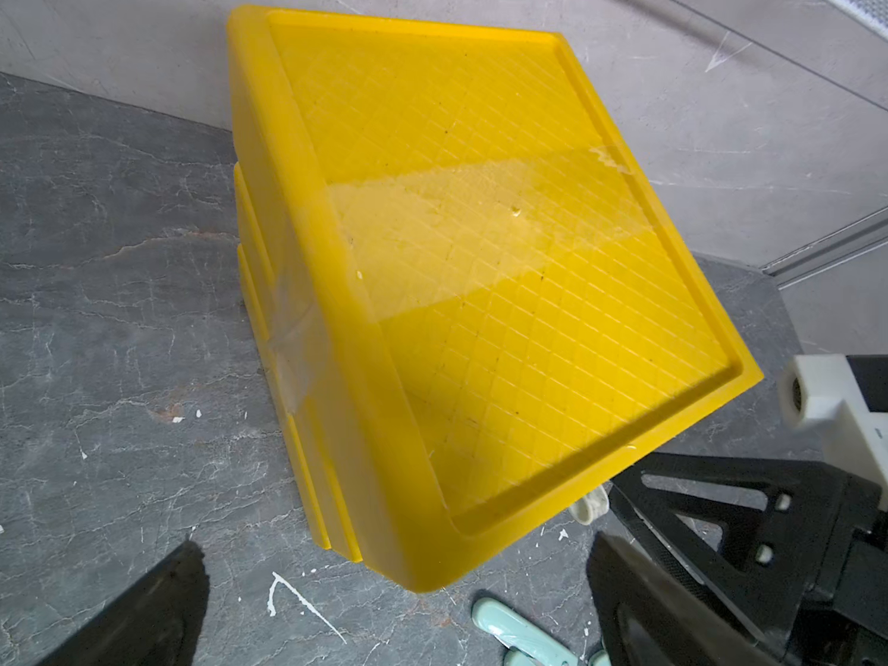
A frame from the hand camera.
(1) Does the yellow case at pixel (495, 333) appear on the left or right relative to the tool tip?
Solution: right
(2) Along the gripper's pointing direction, would the yellow case at pixel (495, 333) lie beyond a 20 centimetres advance?
Solution: no
